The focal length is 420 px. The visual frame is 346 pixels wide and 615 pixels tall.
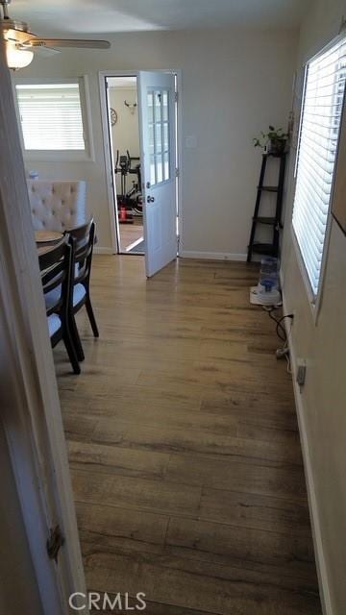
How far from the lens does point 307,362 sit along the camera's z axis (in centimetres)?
223

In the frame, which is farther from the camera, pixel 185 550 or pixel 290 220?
pixel 290 220

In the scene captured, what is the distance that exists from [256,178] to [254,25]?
143 cm

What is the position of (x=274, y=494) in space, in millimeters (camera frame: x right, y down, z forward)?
(461, 851, 1894)

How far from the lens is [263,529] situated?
5.67 feet

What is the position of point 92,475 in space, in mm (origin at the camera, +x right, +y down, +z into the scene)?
(-387, 808, 2006)

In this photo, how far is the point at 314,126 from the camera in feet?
8.69

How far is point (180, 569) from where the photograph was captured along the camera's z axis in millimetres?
1588

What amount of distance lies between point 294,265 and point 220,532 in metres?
2.00

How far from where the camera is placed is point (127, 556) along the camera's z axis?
163 centimetres

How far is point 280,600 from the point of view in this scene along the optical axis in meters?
1.48

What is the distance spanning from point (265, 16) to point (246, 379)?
311cm

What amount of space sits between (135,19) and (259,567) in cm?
411

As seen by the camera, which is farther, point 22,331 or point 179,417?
point 179,417

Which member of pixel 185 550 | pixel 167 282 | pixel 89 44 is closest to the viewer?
pixel 185 550

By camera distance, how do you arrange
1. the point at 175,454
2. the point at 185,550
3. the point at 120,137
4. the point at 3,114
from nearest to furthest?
the point at 3,114 < the point at 185,550 < the point at 175,454 < the point at 120,137

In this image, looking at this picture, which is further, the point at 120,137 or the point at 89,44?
the point at 120,137

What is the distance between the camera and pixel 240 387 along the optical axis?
8.71 feet

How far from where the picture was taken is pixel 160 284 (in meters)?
4.34

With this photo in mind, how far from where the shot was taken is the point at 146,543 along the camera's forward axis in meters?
1.69

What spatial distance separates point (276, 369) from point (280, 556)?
137 cm

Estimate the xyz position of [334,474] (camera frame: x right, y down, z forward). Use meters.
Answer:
(0.55, 0.56, 1.40)

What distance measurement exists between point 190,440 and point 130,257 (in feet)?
11.0
